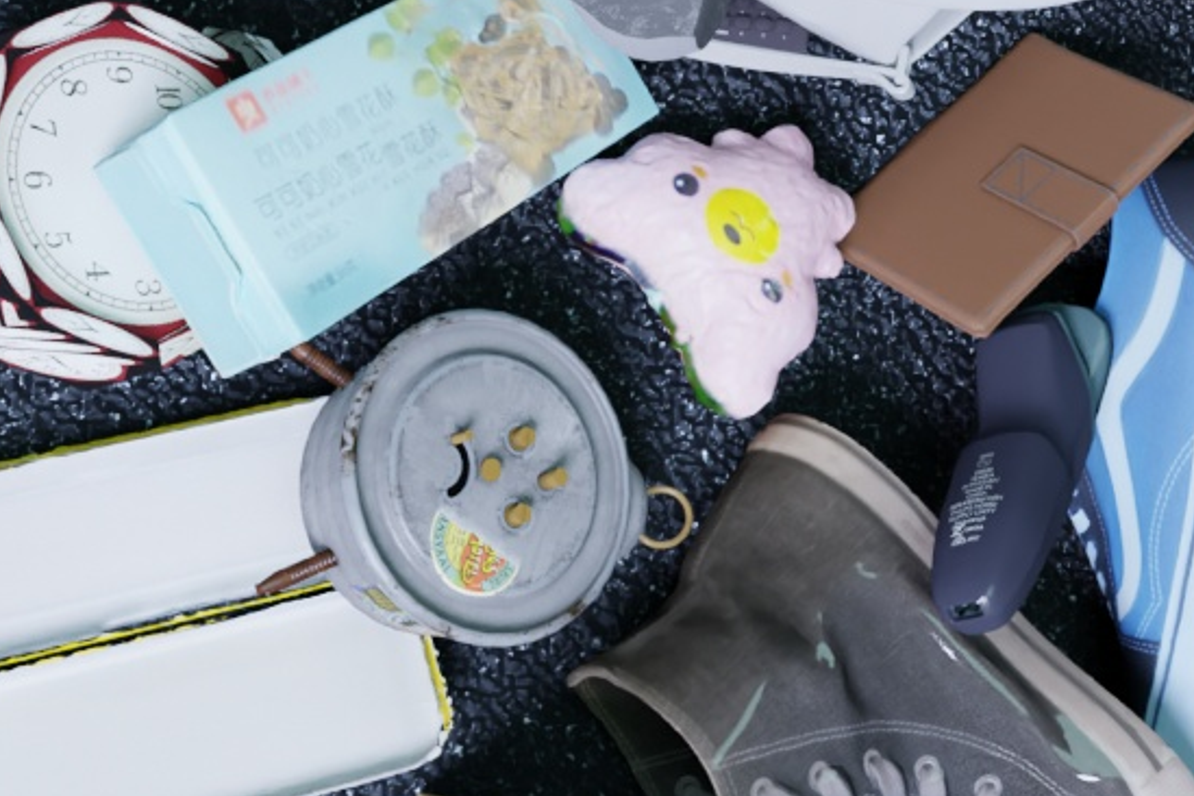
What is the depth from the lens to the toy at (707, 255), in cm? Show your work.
Edges: (584, 163), (773, 399)
Real size parallel to the image plane ≈ 10.4 cm
Size in the image = √((773 − 584)² + (399 − 163)²) = 302 px
Focal length ≈ 2000 px
Depth = focal length × real size ÷ size in the image = 2000 × 10.4 ÷ 302 = 68.9 cm
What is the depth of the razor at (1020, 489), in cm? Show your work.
Edges: (1056, 304), (979, 634)
Real size parallel to the image plane ≈ 11.0 cm
Size in the image = √((1056 − 979)² + (634 − 304)²) = 339 px
Depth = focal length × real size ÷ size in the image = 2000 × 11.0 ÷ 339 = 64.9 cm
